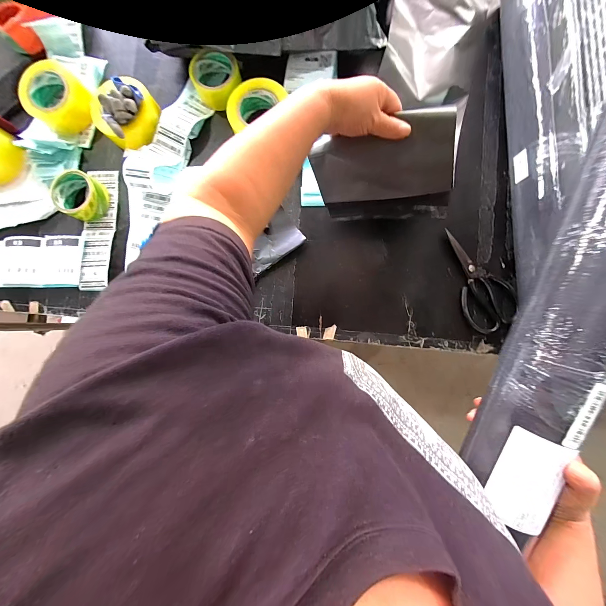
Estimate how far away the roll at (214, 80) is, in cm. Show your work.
Edge pixels: (214, 50), (214, 111)
Physical size ≈ 12.8 cm
Size in the image = 111 − 50 = 61 px
Focal length ≈ 260 px
Distance = focal length × physical size / size in the image = 260 × 12.8 / 61 = 54.6 cm
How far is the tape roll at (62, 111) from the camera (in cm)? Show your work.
Edge pixels: (23, 73), (91, 124)
Physical size ≈ 18.3 cm
Size in the image = √((91 − 23)² + (124 − 73)²) = 85 px
Distance = focal length × physical size / size in the image = 260 × 18.3 / 85 = 56.0 cm
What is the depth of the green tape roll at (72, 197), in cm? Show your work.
Edge pixels: (50, 196), (110, 196)
Physical size ≈ 12.4 cm
Size in the image = 110 − 50 = 60 px
Distance = focal length × physical size / size in the image = 260 × 12.4 / 60 = 53.7 cm
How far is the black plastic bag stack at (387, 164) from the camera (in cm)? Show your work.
Edge pixels: (306, 161), (462, 123)
Physical size ≈ 24.7 cm
Size in the image = √((462 − 306)² + (161 − 123)²) = 161 px
Distance = focal length × physical size / size in the image = 260 × 24.7 / 161 = 39.9 cm
